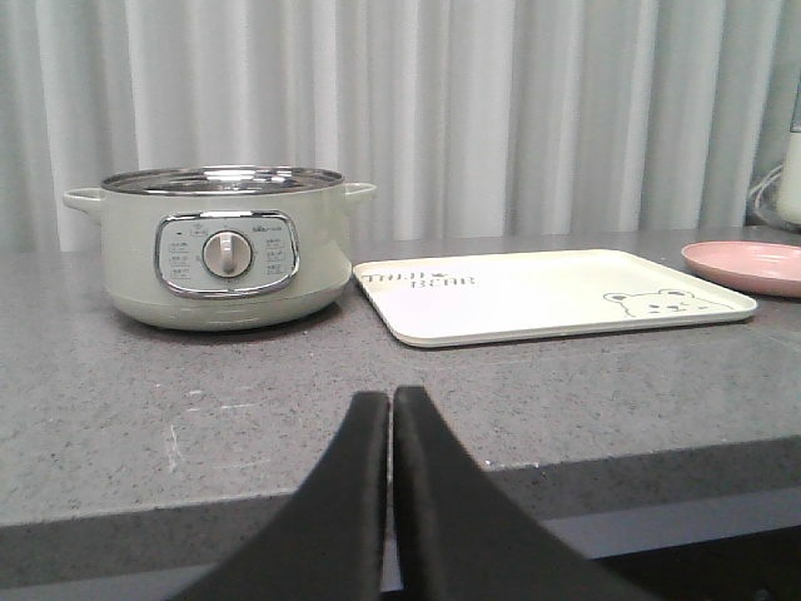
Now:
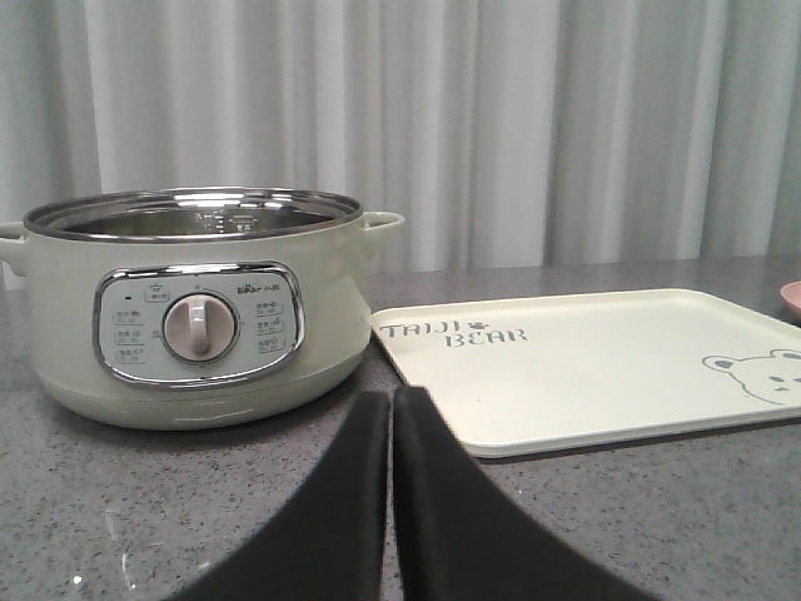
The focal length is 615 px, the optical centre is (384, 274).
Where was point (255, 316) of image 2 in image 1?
[265, 248]
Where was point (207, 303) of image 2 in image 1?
[232, 238]
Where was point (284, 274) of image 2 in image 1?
[285, 220]
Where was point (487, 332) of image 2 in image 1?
[445, 279]
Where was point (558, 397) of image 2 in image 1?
[486, 316]
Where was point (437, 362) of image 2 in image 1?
[402, 297]
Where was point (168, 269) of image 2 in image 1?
[205, 214]
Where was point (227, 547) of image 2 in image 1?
[248, 389]
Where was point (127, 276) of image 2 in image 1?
[177, 218]
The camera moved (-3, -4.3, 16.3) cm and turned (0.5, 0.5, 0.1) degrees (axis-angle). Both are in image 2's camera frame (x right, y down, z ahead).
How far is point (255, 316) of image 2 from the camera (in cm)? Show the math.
In image 1: (265, 248)
Lens distortion: small
Corrected for the turn = (265, 248) rotated by (-0.5, -0.5, -0.1) degrees = (259, 254)
Disparity in y = 254 - 316 = -62 px
Pixels from centre = 254 - 274 = -20 px
Depth = (focal length · move down - pixels from centre · move ahead) / disparity = (615 · (-4.3) - (-20) · 16.3) / (-62) = (-2644.5 - (-326)) / (-62) = -2318.5 / (-62) = 37.4 cm
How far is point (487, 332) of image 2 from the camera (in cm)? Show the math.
In image 1: (445, 279)
Lens distortion: small
Corrected for the turn = (445, 279) rotated by (-0.5, -0.5, -0.1) degrees = (440, 284)
Disparity in y = 284 - 332 = -48 px
Pixels from centre = 284 - 274 = 10 px
Depth = (focal length · move down - pixels from centre · move ahead) / disparity = (615 · (-4.3) - 10 · 16.3) / (-48) = (-2644.5 - 163) / (-48) = -2807.5 / (-48) = 58.5 cm
